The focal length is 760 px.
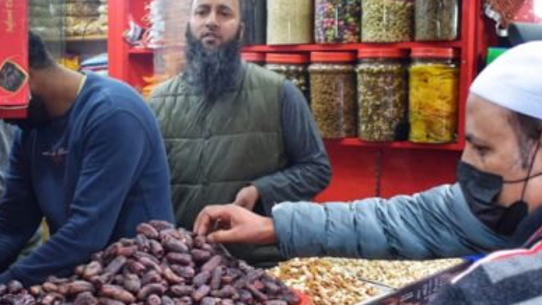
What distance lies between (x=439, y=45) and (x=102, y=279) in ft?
9.40

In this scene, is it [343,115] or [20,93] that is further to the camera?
[343,115]

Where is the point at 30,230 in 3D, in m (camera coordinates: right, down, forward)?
(-0.82, 0.26, 2.54)

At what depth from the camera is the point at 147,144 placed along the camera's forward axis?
7.54ft

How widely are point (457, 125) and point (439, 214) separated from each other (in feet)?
6.05

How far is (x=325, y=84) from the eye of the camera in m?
4.13

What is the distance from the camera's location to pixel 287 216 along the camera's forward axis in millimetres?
2065

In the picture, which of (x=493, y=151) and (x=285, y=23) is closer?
(x=493, y=151)

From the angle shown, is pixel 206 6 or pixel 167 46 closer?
pixel 206 6

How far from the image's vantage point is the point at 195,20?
3.22m

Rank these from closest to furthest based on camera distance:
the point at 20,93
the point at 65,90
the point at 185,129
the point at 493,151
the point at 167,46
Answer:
the point at 493,151 < the point at 20,93 < the point at 65,90 < the point at 185,129 < the point at 167,46

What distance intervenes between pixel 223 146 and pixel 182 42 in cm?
169

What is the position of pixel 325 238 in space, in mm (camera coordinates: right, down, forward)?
(148, 237, 2104)

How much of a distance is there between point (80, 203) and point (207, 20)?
4.22 ft

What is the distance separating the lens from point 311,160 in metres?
3.17

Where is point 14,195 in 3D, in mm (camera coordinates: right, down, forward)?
(-868, 144, 2529)

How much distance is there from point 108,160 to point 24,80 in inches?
15.6

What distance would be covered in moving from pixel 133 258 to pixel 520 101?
828 mm

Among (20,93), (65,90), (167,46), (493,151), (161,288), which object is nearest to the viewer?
(493,151)

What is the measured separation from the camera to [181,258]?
1632mm

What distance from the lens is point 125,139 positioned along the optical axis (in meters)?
2.20

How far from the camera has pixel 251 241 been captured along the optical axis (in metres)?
1.94

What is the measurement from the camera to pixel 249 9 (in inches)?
176
